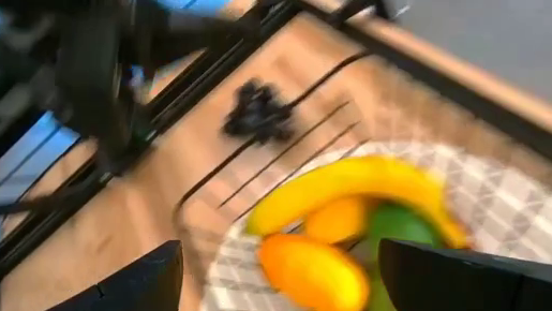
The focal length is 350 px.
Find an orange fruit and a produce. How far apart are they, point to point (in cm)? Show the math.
Orange fruit: at (314, 274), depth ≈ 29.9 cm
Produce: at (297, 290), depth ≈ 30.2 cm
Gap in the image plane ≈ 2.1 cm
Depth gap = 30.2 - 29.9 = 0.3 cm
Distance = sqrt(gap in the image plane^2 + depth gap^2) = sqrt(2.1^2 + 0.3^2) = 2.1 cm
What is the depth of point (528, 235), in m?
0.281
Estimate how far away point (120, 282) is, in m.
0.075
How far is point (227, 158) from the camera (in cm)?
50.0
